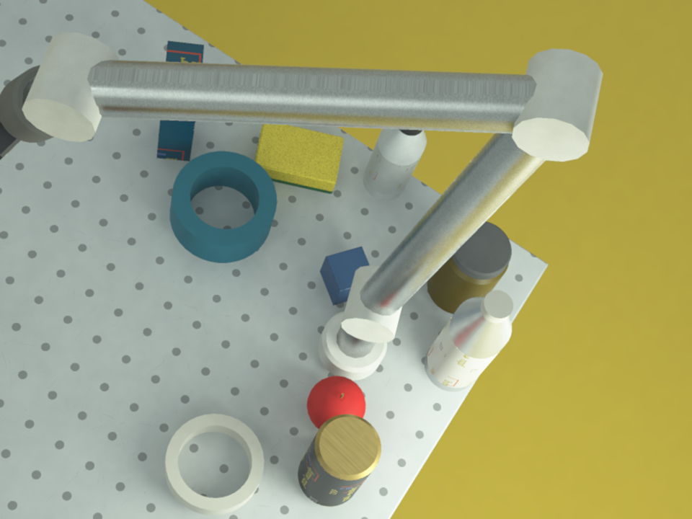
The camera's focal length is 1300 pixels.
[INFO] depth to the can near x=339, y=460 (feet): 4.1
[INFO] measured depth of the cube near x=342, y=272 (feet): 4.7
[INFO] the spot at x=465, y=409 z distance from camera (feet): 7.0
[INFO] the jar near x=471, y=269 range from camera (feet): 4.5
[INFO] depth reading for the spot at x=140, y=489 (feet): 4.4
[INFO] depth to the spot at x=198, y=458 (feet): 4.4
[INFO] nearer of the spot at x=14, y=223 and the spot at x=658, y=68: spot at x=14, y=223
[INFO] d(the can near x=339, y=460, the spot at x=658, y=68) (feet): 4.8
